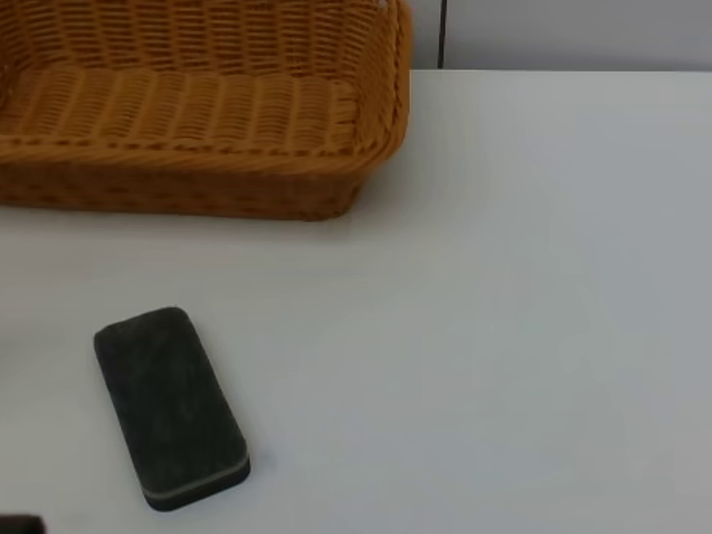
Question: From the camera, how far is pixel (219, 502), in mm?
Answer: about 431 mm

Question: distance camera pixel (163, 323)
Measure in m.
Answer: about 0.486 m

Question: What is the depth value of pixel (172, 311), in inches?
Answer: about 19.4 in

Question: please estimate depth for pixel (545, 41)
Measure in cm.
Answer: about 69.4 cm

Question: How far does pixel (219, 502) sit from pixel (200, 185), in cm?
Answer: about 19.1 cm

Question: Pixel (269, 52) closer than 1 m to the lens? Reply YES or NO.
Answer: YES

